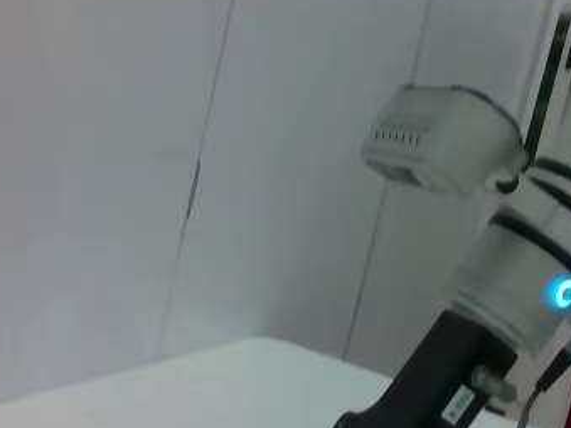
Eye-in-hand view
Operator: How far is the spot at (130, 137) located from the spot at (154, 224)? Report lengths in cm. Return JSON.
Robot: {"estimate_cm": 7.7}
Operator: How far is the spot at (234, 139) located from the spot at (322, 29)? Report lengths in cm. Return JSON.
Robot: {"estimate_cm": 13.9}
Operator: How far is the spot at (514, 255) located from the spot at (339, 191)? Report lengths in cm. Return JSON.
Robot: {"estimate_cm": 53.0}
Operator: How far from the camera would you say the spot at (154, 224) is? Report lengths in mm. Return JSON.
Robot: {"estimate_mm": 726}
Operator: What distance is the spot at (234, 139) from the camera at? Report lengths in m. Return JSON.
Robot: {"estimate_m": 0.788}
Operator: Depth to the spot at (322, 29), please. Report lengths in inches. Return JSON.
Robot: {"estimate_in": 33.9}
